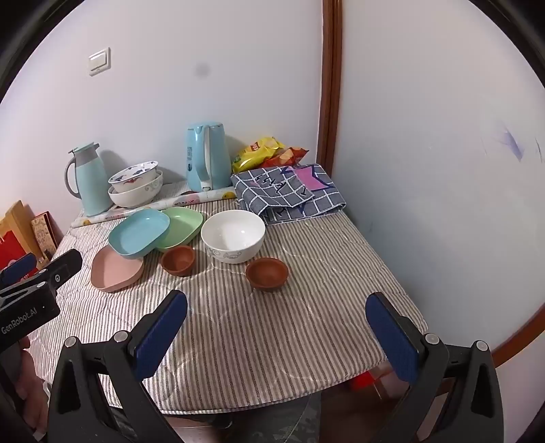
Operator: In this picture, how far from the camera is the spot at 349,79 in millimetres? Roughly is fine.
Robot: 525
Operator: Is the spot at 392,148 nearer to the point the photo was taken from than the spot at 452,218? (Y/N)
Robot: N
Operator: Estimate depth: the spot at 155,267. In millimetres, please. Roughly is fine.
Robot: 381
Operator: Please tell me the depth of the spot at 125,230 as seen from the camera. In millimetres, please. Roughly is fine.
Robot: 403
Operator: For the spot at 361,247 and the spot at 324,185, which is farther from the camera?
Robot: spot at 324,185
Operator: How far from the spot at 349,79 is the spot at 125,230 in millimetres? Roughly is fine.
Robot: 787
